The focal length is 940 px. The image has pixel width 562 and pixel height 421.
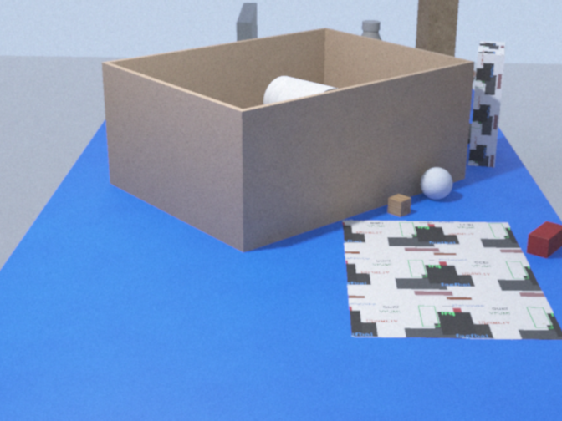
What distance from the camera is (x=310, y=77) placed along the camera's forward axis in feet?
4.86

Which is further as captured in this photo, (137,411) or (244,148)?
(244,148)

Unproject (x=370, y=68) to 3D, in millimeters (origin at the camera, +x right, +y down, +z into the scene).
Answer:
(136, -215, 1414)

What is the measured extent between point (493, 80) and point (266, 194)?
0.43 metres

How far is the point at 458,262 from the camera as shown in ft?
3.50

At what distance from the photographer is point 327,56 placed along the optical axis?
148.2cm

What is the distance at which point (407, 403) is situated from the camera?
2.628ft

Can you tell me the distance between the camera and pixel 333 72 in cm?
148.0

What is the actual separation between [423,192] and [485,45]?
0.898ft

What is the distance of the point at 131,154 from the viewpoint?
1237 mm

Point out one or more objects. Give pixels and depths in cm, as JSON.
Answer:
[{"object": "block", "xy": [399, 205], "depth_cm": 118.9}, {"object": "ball", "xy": [436, 183], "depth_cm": 122.8}, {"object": "box", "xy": [487, 103], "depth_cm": 134.3}]

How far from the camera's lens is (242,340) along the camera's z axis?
902 millimetres

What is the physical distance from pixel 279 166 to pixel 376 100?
166 mm

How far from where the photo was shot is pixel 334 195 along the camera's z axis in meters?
1.16

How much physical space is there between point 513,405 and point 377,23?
0.86 m

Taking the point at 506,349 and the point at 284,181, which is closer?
the point at 506,349

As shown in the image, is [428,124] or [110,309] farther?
[428,124]

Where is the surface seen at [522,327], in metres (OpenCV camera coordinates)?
(0.240, 0.117, 0.925)
